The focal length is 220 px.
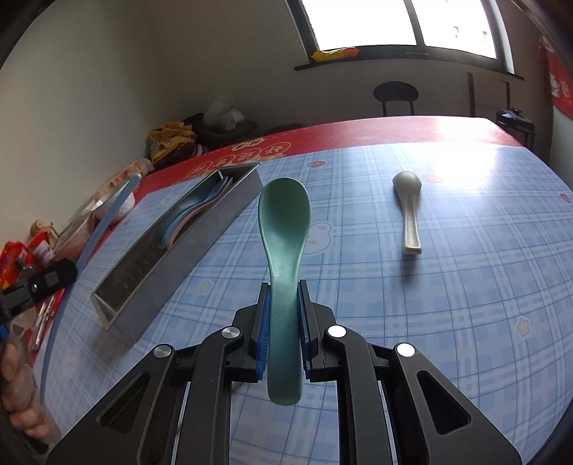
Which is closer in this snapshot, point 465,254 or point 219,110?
point 465,254

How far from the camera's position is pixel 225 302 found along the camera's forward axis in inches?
7.41

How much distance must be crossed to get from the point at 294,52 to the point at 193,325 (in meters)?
1.316

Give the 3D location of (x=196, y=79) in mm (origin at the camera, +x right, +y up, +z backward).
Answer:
(-548, 1008, -1066)

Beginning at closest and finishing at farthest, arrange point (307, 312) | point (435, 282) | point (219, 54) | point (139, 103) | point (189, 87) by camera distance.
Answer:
point (307, 312) → point (435, 282) → point (139, 103) → point (219, 54) → point (189, 87)

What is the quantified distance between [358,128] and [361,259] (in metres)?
0.379

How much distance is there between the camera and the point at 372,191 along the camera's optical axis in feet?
0.805

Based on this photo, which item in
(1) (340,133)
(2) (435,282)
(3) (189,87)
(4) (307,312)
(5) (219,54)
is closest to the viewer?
(4) (307,312)

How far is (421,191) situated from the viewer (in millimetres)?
218

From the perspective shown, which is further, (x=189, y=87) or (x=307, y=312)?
(x=189, y=87)

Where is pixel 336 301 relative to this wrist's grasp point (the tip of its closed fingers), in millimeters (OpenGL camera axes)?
(39, -11, -29)

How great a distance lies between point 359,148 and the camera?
13.70 inches

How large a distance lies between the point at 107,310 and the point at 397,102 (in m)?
1.376

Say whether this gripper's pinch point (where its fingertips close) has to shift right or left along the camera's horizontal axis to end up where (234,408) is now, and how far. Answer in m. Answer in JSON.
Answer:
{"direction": "left", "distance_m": 0.033}

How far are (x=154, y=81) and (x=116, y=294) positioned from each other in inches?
53.06

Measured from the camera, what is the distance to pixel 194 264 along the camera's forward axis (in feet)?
0.783

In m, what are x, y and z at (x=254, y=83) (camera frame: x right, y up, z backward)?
(-0.161, 0.897, -1.054)

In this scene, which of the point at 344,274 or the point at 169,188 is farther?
the point at 169,188

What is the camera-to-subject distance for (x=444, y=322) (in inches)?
4.46

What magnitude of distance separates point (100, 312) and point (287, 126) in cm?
126.5

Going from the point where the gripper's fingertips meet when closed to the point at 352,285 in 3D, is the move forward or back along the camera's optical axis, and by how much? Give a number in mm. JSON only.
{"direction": "forward", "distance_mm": 34}

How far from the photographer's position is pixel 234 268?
21.9cm

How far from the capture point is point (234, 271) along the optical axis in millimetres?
215

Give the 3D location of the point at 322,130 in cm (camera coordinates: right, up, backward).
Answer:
(9.7, 26.3, -48.9)

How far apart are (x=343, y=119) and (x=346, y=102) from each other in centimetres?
10.8

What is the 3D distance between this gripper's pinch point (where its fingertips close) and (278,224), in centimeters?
4.9

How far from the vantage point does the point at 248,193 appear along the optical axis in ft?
0.985
